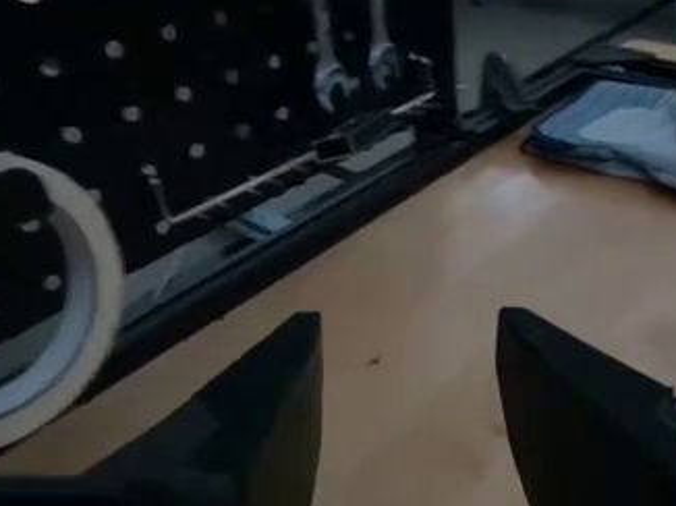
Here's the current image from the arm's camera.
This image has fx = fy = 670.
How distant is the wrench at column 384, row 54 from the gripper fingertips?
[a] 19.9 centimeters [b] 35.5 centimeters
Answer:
b
